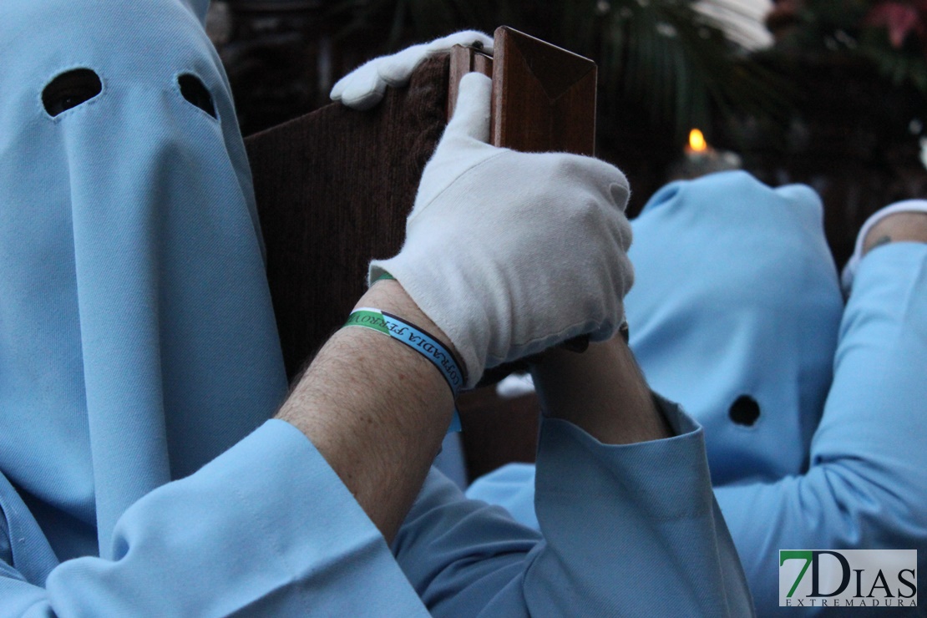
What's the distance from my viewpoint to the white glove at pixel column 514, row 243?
78.4 cm from the camera.
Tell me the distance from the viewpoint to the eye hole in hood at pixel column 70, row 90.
87.8 cm from the camera.
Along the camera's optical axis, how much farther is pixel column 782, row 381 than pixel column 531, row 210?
50.6 cm.
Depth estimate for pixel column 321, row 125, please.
99.6 cm or so.
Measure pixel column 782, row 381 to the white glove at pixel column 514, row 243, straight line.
roughly 59.4 cm
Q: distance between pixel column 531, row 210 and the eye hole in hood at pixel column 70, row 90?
Looks like 31.3 cm.
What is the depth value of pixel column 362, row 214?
Estimated at 94.8 cm.
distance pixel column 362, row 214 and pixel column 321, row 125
Estimated: 8.9 cm.
